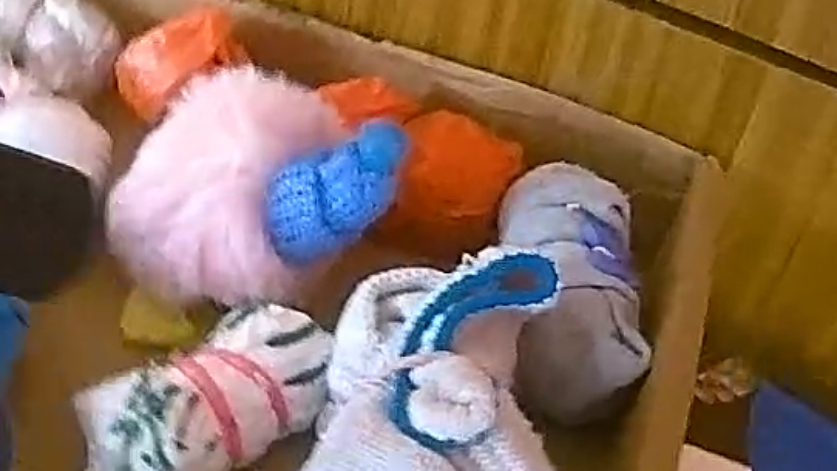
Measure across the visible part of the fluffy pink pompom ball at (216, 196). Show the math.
Physical size: about 5.7 cm
Endpoints: (184, 304), (256, 68)
Size in the image = sqrt((256 - 184)^2 + (304 - 68)^2) = 247 px
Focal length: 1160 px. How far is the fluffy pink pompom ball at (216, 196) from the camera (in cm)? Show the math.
Distance = focal length * physical size / size in the image = 1160 * 5.7 / 247 = 26.8 cm
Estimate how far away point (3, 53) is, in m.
0.313
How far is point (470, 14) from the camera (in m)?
0.312
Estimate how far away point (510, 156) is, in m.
0.302
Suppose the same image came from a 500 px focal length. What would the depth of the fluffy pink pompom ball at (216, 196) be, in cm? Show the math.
Distance = focal length * physical size / size in the image = 500 * 5.7 / 247 = 11.5 cm
